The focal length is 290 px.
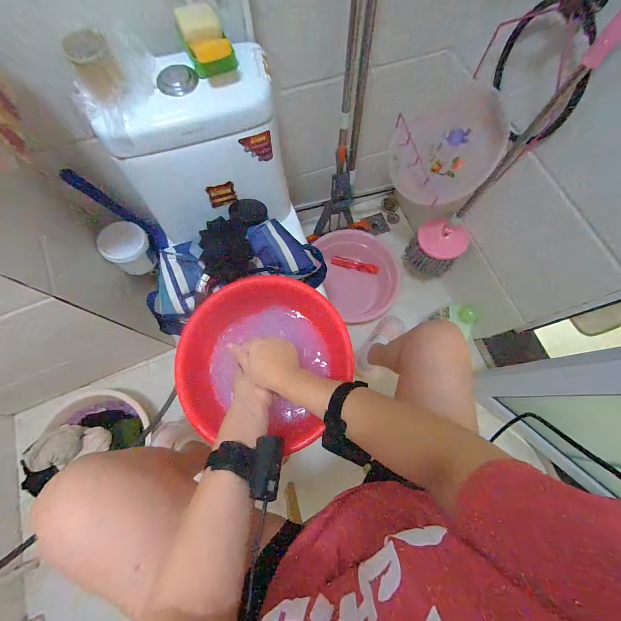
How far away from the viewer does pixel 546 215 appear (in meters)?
0.715

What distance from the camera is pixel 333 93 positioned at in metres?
0.740

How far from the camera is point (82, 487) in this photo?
348 millimetres

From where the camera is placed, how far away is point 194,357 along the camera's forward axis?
0.545m

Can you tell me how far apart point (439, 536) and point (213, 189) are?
2.209 ft

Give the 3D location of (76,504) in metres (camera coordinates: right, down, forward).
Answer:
(-0.275, 0.229, 0.337)

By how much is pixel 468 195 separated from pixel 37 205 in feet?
3.447

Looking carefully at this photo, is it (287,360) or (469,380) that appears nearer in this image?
(287,360)

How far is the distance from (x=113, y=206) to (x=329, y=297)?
31.20 inches

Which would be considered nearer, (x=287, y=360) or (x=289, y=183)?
(x=287, y=360)

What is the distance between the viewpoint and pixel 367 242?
1096 mm

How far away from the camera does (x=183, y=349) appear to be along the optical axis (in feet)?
1.760

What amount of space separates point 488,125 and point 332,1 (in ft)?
1.553

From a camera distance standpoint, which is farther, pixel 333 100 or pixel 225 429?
pixel 333 100

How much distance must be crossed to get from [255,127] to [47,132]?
418 millimetres

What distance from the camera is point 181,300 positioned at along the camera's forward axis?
1.944 ft

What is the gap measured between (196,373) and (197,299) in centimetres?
15.2

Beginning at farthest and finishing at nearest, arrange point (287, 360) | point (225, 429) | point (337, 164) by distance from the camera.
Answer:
1. point (337, 164)
2. point (287, 360)
3. point (225, 429)

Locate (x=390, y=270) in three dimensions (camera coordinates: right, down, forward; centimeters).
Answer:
(30.4, -15.2, 108.8)

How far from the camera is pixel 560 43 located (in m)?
0.567

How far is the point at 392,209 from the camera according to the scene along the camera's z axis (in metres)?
1.276

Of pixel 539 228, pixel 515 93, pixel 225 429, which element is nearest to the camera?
pixel 225 429

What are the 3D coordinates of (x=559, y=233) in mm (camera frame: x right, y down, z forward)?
(608, -189, 696)
